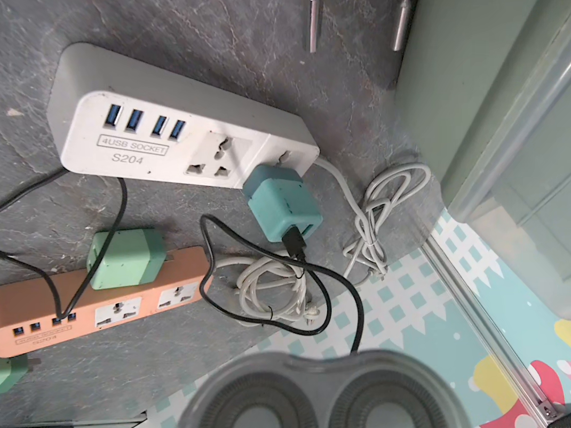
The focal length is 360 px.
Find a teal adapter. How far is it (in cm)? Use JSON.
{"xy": [284, 206], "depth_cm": 23.2}
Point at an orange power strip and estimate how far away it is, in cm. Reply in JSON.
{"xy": [24, 328], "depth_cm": 25.3}
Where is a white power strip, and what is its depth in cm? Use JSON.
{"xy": [138, 122], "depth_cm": 17.4}
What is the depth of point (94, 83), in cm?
15.3
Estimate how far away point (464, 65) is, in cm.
21.0
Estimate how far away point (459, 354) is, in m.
0.81
